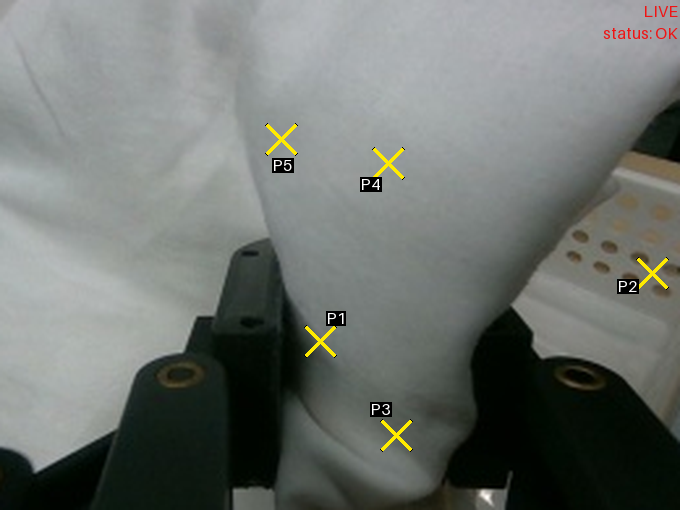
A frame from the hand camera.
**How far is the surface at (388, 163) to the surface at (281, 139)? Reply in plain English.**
It's about 2.1 cm.

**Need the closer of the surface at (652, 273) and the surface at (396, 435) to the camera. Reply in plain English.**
I'd say the surface at (396, 435).

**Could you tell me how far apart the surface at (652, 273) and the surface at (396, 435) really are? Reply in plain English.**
About 27.5 cm.

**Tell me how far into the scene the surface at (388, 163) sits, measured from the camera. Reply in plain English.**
The camera is 7.3 cm from the surface at (388, 163).

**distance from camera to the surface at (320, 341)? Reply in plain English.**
The camera is 8.3 cm from the surface at (320, 341).

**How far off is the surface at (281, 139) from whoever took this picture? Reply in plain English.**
Looks like 8.7 cm.

